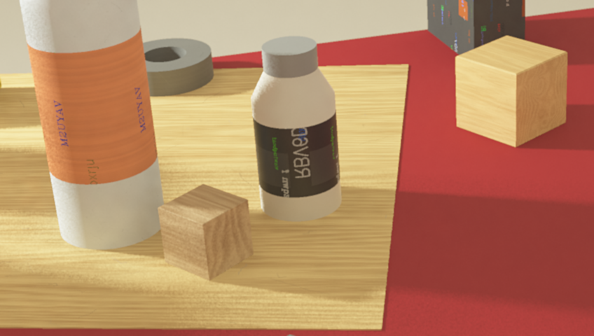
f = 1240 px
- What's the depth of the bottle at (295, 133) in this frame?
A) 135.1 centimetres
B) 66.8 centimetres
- B
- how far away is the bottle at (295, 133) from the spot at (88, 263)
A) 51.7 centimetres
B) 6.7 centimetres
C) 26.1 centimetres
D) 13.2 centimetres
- D
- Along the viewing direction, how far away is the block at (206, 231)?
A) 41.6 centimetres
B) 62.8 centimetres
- B
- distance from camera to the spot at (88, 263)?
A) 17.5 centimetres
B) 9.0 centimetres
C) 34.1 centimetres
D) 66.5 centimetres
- D
